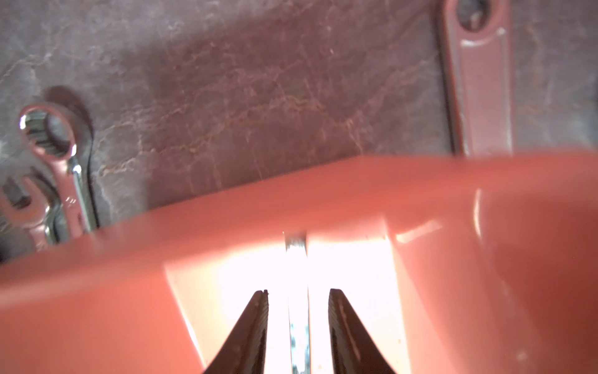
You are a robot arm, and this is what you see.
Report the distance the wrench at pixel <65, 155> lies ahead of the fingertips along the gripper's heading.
Roughly 5.0 cm ahead of the tips.

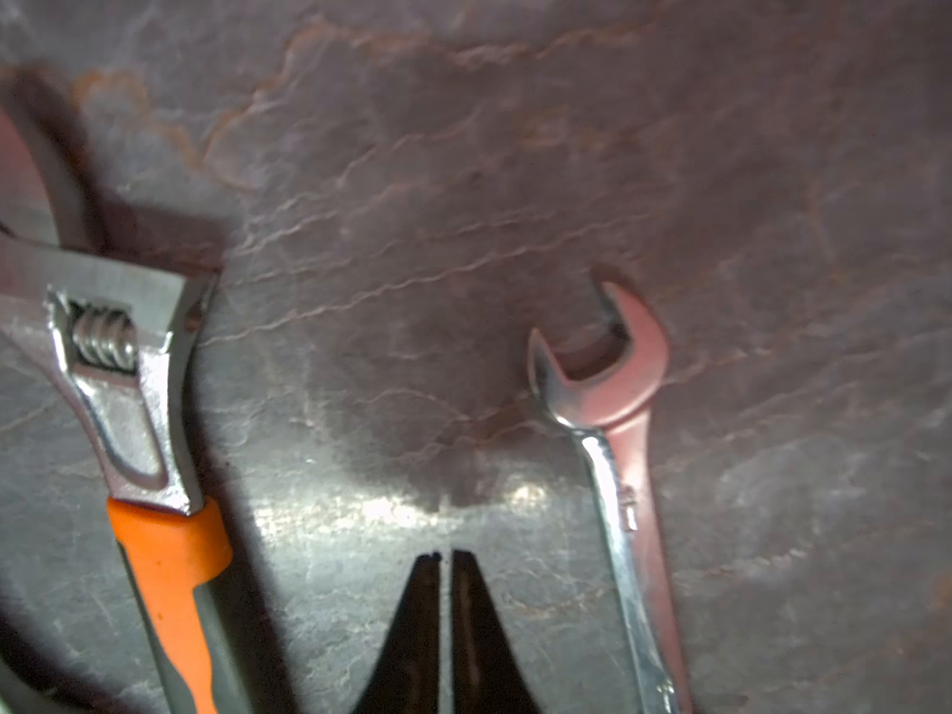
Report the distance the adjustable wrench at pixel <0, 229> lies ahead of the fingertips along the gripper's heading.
Roughly 2.1 cm ahead of the tips.

